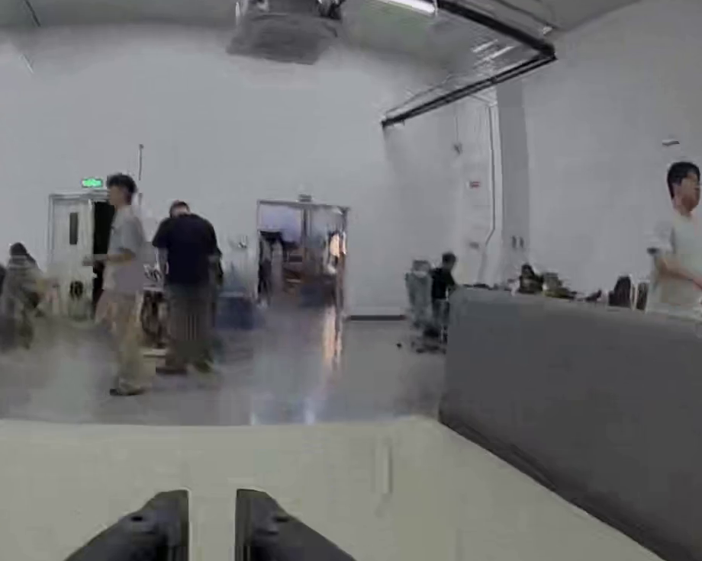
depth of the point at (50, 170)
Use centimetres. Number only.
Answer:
567.9
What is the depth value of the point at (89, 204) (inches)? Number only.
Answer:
238.4
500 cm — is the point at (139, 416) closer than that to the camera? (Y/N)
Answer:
Y
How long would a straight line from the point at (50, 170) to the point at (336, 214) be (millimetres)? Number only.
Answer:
5071
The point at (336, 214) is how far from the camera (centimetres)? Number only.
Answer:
796.3
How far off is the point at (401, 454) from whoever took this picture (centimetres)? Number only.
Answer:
130.0
